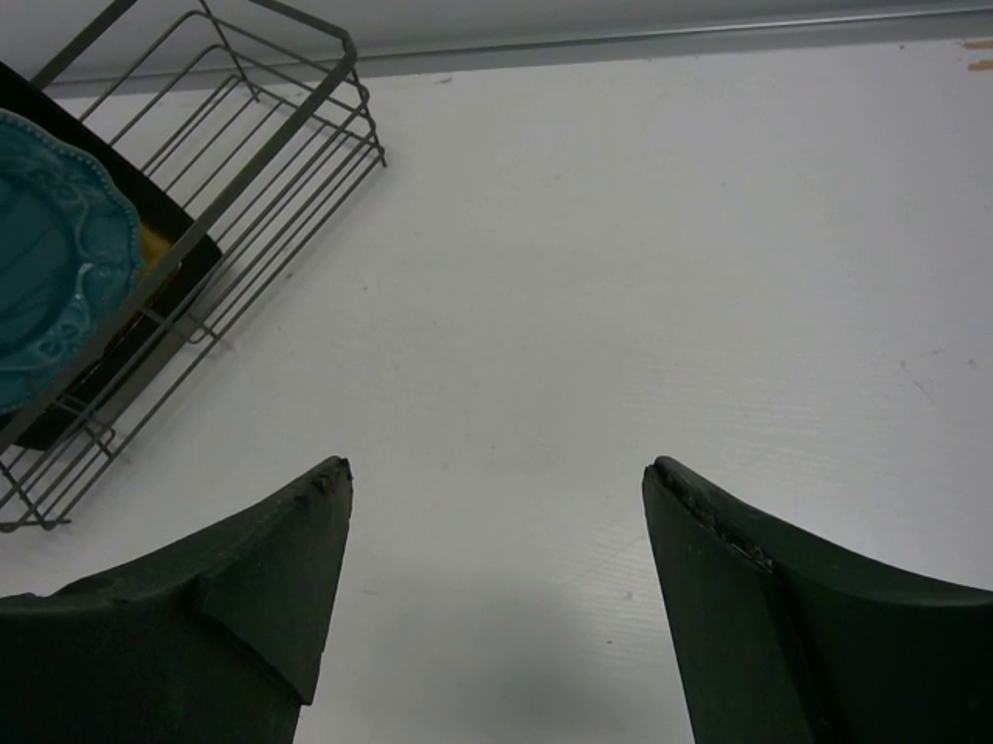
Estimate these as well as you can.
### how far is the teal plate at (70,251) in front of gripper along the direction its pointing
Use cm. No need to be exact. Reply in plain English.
Counting only the direction the gripper points, the teal plate at (70,251) is ahead of the jaw tips by 22 centimeters.

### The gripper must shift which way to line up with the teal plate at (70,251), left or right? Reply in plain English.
The lateral correction needed for the teal plate at (70,251) is to the left.

